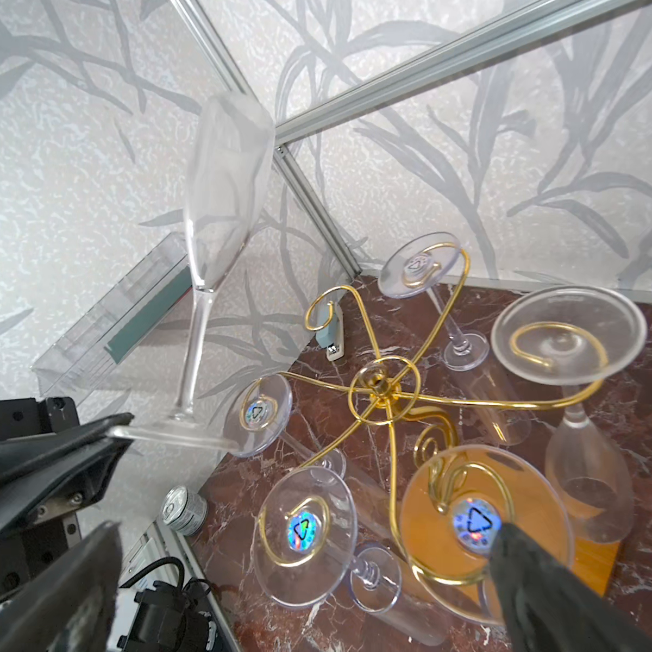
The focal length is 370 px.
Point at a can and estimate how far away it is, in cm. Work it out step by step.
Position in the image: (182, 503)
Endpoints: (164, 499), (203, 522)
Apparent size = √((203 − 164)² + (522 − 499)²) = 45 px
True size ≈ 9.5 cm
Distance = focal length × true size / apparent size = 370 × 9.5 / 45 = 78.1 cm
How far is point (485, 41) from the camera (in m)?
0.43
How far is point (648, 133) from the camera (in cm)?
41.9
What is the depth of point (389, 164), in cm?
69.5
